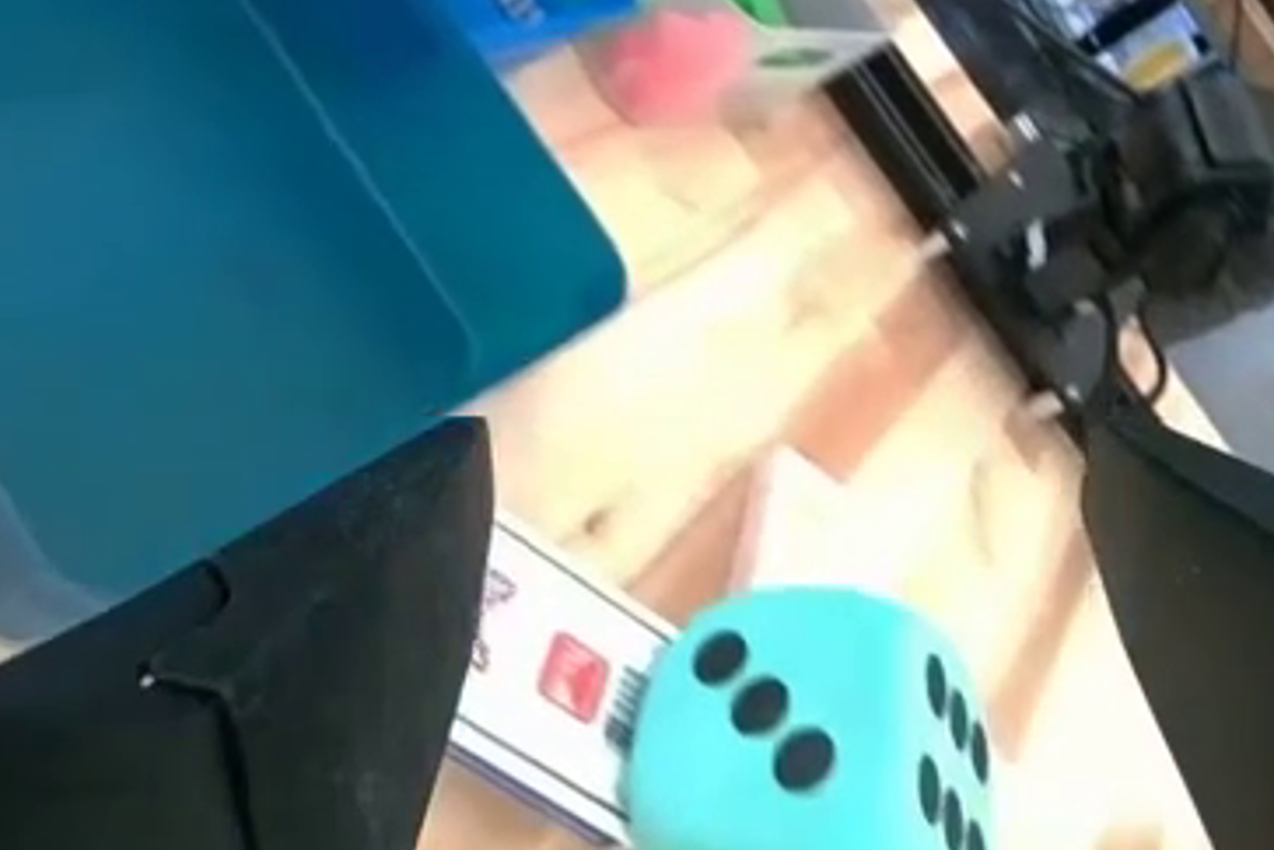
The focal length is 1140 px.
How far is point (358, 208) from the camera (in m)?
0.38
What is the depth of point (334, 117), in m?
0.38
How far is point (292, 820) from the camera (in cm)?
6.5
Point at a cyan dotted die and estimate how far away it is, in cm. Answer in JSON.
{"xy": [810, 757], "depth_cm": 28.5}
